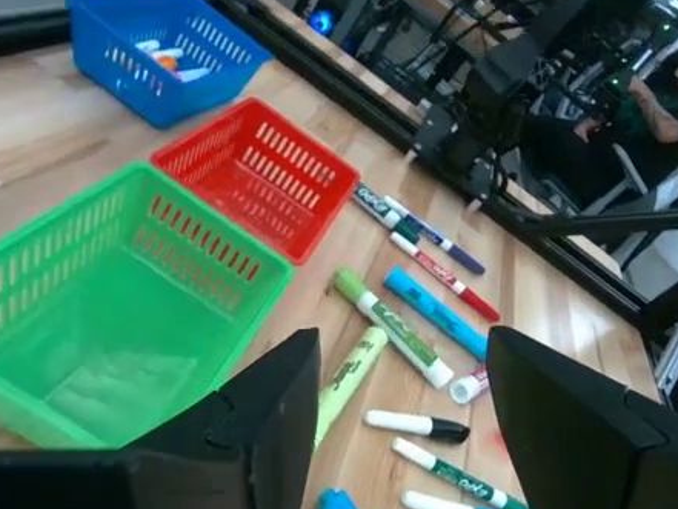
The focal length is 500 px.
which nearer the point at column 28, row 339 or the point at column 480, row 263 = point at column 28, row 339
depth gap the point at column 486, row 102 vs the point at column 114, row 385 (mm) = 324
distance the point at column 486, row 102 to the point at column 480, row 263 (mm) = 195
